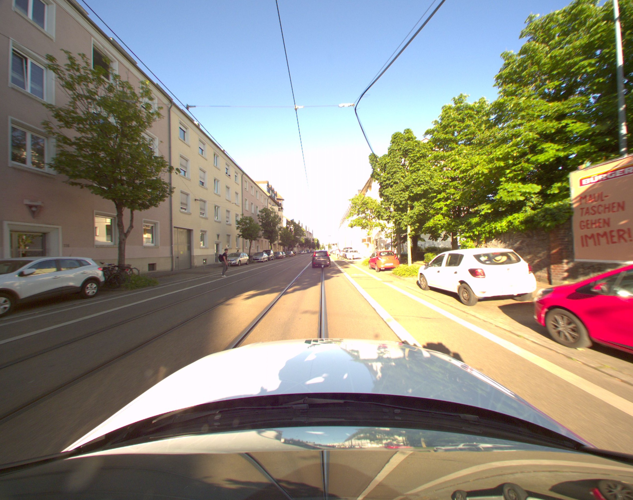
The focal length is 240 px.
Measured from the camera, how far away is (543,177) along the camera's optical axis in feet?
30.7

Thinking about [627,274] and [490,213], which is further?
[490,213]

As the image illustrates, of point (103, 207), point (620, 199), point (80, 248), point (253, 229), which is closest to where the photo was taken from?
point (620, 199)

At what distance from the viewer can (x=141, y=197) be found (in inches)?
462

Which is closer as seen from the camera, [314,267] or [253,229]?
[314,267]

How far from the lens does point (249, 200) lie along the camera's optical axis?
4040 centimetres

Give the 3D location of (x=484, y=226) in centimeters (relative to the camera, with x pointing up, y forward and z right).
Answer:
(96, 1056, 730)

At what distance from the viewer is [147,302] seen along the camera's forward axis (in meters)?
7.23

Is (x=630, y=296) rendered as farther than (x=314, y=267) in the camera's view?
No

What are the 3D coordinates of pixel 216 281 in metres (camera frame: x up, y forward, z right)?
(-1.67, 12.18, -5.37)

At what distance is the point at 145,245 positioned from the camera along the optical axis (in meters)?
16.5

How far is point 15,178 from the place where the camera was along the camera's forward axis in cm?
959

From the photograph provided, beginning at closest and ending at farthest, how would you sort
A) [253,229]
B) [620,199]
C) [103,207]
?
[620,199], [103,207], [253,229]

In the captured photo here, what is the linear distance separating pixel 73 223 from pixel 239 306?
1170cm

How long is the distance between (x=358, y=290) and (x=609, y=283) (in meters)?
6.04

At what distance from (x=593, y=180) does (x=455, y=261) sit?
425 cm

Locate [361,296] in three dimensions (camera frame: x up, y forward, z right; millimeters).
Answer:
(-1492, 7509, 1284)

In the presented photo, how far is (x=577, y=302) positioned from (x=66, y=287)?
13321 mm

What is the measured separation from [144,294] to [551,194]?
1568cm

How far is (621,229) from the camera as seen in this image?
600 cm

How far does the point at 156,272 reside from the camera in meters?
17.3

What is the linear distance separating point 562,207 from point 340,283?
7738 millimetres

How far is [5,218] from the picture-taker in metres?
9.28
